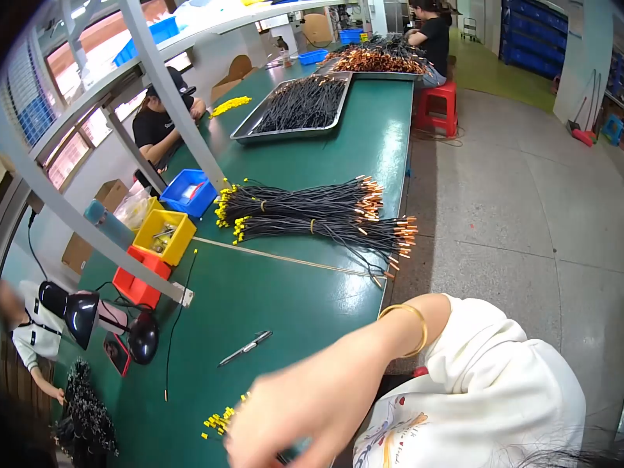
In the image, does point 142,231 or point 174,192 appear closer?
point 142,231

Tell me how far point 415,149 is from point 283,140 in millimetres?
1324

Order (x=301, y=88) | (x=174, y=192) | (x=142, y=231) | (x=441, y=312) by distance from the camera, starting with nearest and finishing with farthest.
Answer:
(x=441, y=312), (x=142, y=231), (x=174, y=192), (x=301, y=88)

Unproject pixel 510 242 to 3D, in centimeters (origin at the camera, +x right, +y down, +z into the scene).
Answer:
(122.5, 4.2, 111.8)

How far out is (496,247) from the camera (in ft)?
3.648

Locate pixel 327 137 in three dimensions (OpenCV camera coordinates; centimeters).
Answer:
(4.3, -29.9, 69.9)

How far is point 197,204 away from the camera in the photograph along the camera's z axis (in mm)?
653

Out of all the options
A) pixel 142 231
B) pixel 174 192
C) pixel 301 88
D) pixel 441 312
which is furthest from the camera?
pixel 301 88

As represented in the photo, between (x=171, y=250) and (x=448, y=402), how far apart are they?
0.625 m

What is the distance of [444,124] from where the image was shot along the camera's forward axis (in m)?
1.747

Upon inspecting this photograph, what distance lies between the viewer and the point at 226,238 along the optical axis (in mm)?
565

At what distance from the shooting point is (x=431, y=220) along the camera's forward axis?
1307 mm

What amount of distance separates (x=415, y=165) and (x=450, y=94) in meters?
0.691

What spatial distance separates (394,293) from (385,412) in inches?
33.23

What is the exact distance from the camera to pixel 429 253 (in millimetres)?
1192

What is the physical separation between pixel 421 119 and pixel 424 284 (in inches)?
54.85

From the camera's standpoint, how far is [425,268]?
1.154 meters

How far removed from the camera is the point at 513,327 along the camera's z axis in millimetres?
180

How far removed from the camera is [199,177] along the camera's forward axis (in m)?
0.746

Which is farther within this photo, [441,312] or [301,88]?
[301,88]

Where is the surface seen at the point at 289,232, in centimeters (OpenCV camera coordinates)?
(-4.8, -0.4, 51.4)

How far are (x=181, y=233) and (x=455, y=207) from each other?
1.431m
